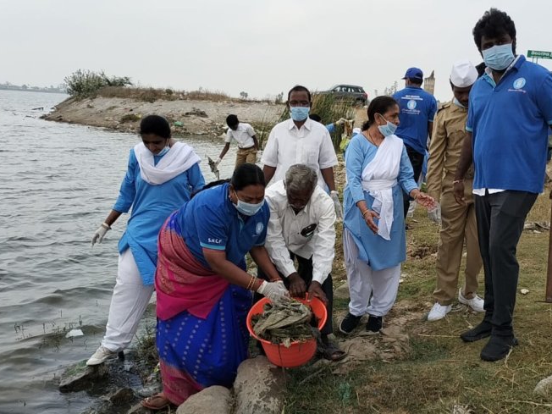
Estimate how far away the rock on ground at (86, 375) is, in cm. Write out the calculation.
Opposite edges: (58, 385), (107, 367)
Actual size ≈ 41.8 cm
Apparent size = √((107 - 58)² + (385 - 367)²) = 52 px
Focal length ≈ 520 px
Depth = focal length · actual size / apparent size = 520 · 41.8 / 52 = 418.0 cm
